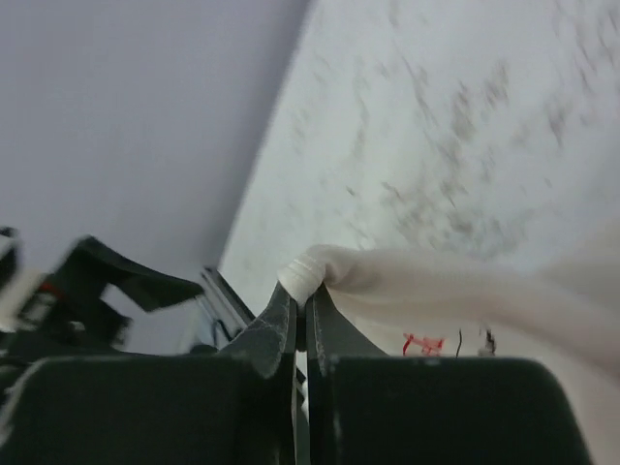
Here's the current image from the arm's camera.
At what distance from the camera does the point at (x=599, y=243) appear? -> 12.7 in
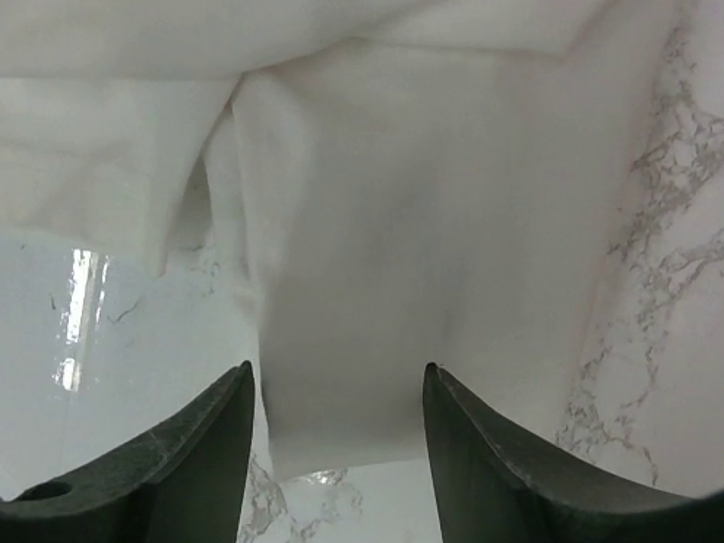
At what distance from the camera does the point at (x=129, y=166) appear? -> 6.8 in
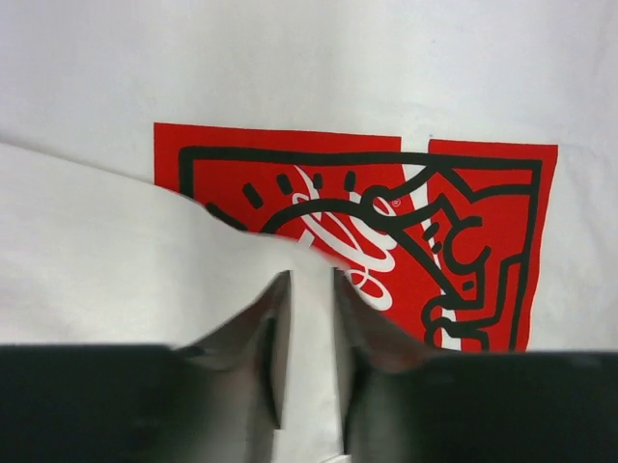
At what distance from the camera does the point at (x=313, y=15) appear? -> 7.6 in
